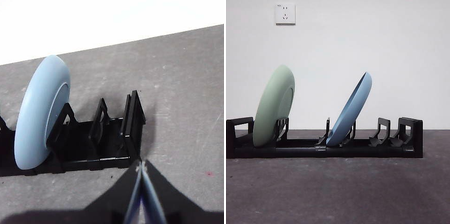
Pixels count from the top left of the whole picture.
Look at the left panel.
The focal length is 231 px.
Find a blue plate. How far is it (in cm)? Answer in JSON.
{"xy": [40, 118], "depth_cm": 32.9}
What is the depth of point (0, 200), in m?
0.408
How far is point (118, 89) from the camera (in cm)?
58.4
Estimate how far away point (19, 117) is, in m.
0.307
